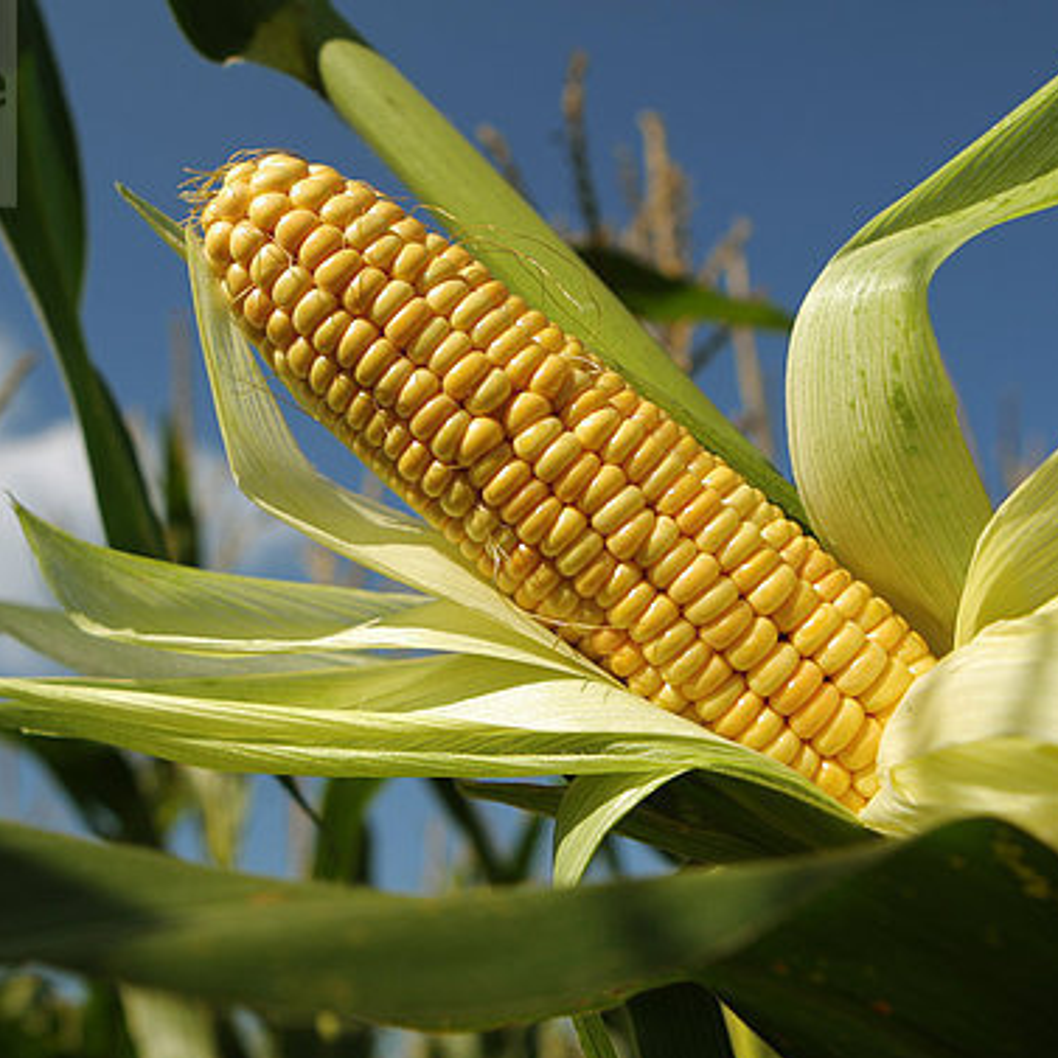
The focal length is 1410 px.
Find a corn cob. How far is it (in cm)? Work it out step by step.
Pixel: (557, 472)
Edges: (214, 186), (876, 742)
Size in pixels = √((876 − 214)² + (742 − 186)²) = 865 px
Real size ≈ 17.0 cm
Distance = focal length × real size / size in pixels = 1410 × 17.0 / 865 = 27.7 cm
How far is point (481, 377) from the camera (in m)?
0.279
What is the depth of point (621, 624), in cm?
27.2
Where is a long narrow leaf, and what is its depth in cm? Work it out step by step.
Pixel: (253, 607)
Edges: (46, 579), (568, 663)
Size in pixels = √((568 − 46)² + (663 − 579)²) = 529 px
Real size ≈ 10.6 cm
Distance = focal length × real size / size in pixels = 1410 × 10.6 / 529 = 28.3 cm
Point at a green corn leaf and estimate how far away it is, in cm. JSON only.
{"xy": [380, 722], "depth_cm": 23.8}
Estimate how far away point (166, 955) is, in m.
0.135
